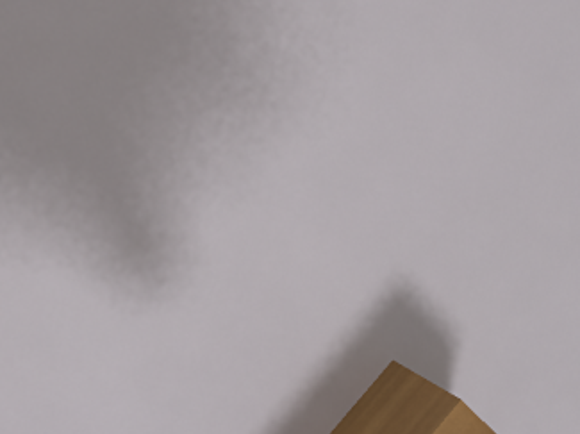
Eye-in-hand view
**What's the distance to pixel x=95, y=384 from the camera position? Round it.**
16 cm

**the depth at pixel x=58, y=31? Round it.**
15 cm

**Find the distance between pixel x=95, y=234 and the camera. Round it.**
15 cm

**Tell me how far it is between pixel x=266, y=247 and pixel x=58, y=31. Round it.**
6 cm

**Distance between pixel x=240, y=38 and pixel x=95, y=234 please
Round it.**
5 cm

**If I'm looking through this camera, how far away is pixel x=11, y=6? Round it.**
15 cm

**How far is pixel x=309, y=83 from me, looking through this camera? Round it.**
17 cm

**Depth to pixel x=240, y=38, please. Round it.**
16 cm

